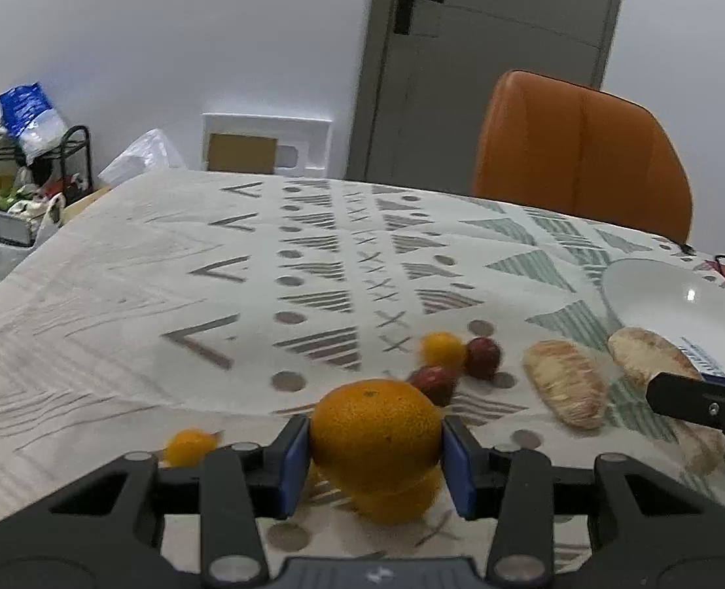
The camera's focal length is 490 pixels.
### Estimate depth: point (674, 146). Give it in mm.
1194

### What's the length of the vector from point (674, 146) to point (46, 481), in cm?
157.5

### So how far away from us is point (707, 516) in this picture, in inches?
2.3

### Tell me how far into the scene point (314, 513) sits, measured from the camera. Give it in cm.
19.2

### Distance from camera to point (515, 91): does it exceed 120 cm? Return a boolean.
False

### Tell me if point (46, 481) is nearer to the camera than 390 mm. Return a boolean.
True

